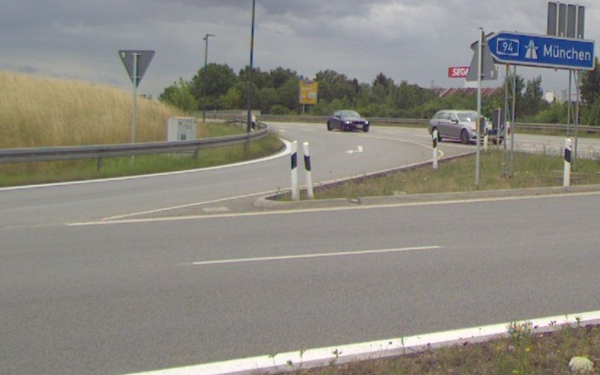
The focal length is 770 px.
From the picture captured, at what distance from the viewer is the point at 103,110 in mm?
28136

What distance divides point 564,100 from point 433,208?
158ft

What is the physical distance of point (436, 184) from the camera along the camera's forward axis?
1611 cm

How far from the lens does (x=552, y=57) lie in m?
18.7

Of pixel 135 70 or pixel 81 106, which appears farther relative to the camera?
pixel 81 106

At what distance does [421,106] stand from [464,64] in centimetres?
6147

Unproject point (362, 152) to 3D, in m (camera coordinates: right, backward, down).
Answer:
(2.02, -24.54, -1.06)

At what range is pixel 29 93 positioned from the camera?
90.7 ft

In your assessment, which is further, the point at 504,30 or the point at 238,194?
the point at 504,30

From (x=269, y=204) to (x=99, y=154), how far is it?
12841 mm

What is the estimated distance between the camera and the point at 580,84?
5554 centimetres

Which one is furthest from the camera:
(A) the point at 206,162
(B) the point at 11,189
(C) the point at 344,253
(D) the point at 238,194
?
(A) the point at 206,162

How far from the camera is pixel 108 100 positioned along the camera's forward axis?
1213 inches

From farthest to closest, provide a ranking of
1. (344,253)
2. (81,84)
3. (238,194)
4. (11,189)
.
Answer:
(81,84) → (11,189) → (238,194) → (344,253)

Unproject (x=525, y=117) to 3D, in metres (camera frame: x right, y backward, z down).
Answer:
(16.27, -53.37, -4.82)

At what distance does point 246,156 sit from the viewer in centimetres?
2413

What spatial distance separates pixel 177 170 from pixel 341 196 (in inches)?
280

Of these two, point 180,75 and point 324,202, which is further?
point 180,75

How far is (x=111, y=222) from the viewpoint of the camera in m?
11.1

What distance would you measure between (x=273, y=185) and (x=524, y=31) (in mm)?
8369

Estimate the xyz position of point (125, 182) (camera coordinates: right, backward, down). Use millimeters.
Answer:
(-3580, -16985, -136)

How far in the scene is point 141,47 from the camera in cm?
2256

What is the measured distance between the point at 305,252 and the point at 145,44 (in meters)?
15.5
